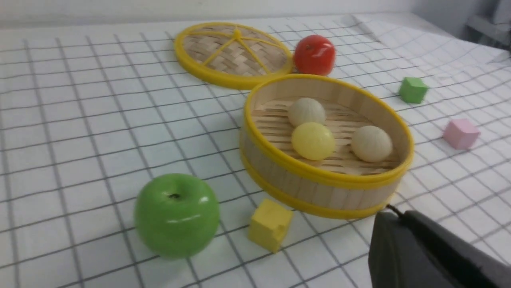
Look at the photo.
Q1. Edge to edge, how wide is the pink cube at (462, 133)? Tell me briefly.
A1. I'd estimate 0.049 m.

Q2. Of the two, the green apple at (176, 205) and the green cube at (414, 88), which one is farther back? Tell me briefly.
A2. The green cube is deeper.

Q3. Measure the width of the green apple at (176, 205) from the image. Tell me briefly.
A3. Around 0.077 m, I'd say.

Q4. please estimate depth for the pink cube at (462, 133)
Tell me briefly.
A4. Estimated at 0.558 m.

Q5. I want to know how far the pink cube at (462, 133) is from the green cube at (414, 88). Tell me briefly.
A5. approx 0.124 m

